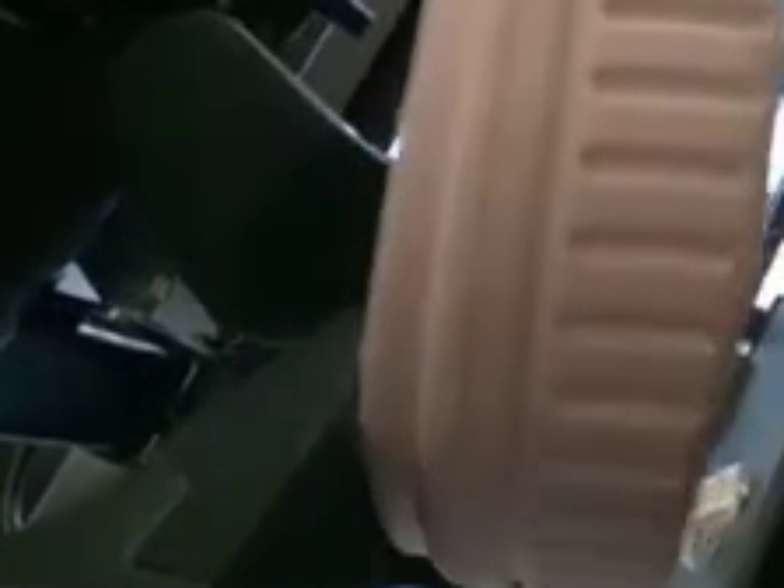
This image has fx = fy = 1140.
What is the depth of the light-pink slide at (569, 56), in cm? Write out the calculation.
Real size ≈ 2.5 cm
Opposite edges: (419, 49), (782, 66)
Size in pixels = sqrt((782 - 419)^2 + (66 - 49)^2) = 363 px
Depth = focal length * real size / size in pixels = 1140 * 2.5 / 363 = 7.9 cm
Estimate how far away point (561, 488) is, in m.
0.083
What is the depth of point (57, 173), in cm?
20.0
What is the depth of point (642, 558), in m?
0.086
